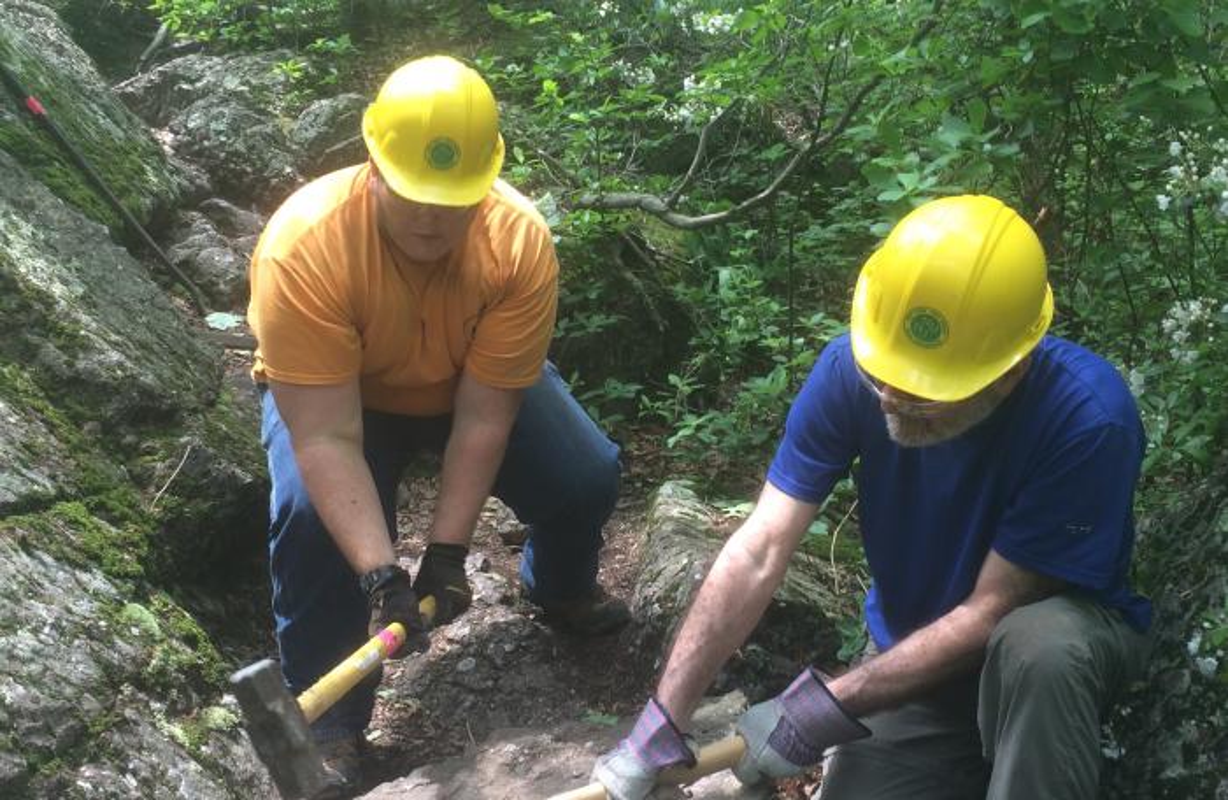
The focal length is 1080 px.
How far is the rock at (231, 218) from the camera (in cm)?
606.6
